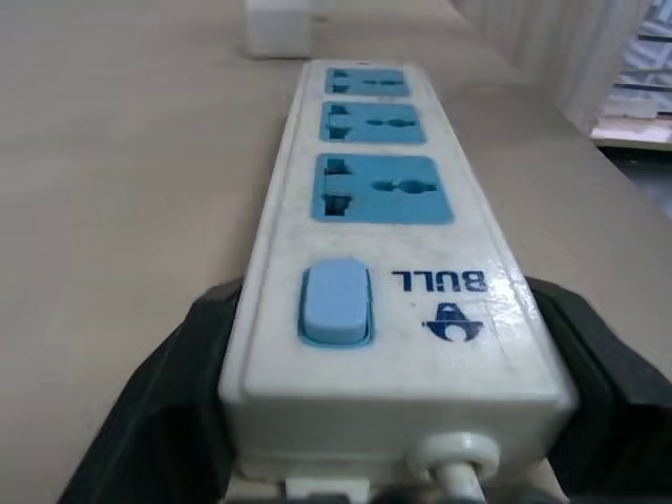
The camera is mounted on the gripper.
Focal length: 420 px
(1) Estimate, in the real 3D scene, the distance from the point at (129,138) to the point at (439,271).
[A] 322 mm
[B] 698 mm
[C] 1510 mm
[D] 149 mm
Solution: D
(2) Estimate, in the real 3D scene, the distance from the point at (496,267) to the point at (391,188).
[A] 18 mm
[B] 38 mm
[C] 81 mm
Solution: B
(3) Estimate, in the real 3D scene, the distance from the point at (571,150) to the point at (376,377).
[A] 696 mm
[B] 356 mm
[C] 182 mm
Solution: C
